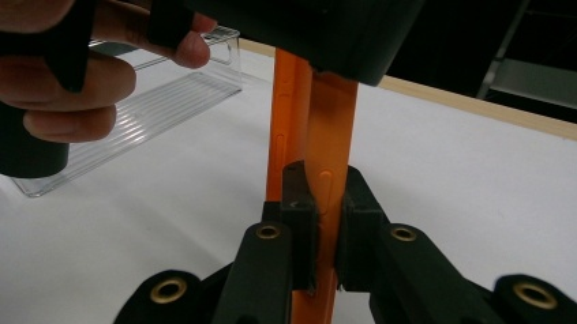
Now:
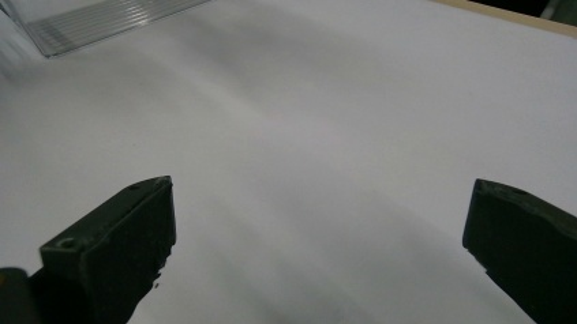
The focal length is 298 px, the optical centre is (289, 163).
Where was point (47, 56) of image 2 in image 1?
[28, 195]
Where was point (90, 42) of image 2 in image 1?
[81, 171]
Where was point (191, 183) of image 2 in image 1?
out of view
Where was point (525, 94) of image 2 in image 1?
[554, 212]
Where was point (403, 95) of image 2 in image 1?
[438, 224]
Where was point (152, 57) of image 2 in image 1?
[156, 188]
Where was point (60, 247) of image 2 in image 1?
on the gripper
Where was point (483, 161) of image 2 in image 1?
hidden
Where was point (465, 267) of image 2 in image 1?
out of view
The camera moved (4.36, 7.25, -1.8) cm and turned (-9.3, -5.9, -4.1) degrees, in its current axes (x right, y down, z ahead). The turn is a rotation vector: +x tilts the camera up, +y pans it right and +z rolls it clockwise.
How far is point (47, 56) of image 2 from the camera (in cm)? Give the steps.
In image 1: (28, 195)
Lens distortion: small
With the camera's turn undone = (28, 195) rotated by (9.3, 5.9, 4.1) degrees = (78, 130)
Parallax in y = 130 - 56 = 74 px
Pixels from centre = 130 - 163 = -33 px
Depth = (focal length * move down - pixels from centre * move ahead) / parallax = (298 * 7.25 - (-33) * (-1.8)) / 74 = (2160.5 - 59.4) / 74 = 2101.1 / 74 = 28.4 cm
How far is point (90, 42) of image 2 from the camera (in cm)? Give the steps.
In image 1: (81, 171)
Lens distortion: small
With the camera's turn undone = (81, 171) rotated by (9.3, 5.9, 4.1) degrees = (123, 110)
Parallax in y = 110 - 42 = 68 px
Pixels from centre = 110 - 163 = -53 px
Depth = (focal length * move down - pixels from centre * move ahead) / parallax = (298 * 7.25 - (-53) * (-1.8)) / 68 = (2160.5 - 95.4) / 68 = 2065.1 / 68 = 30.4 cm
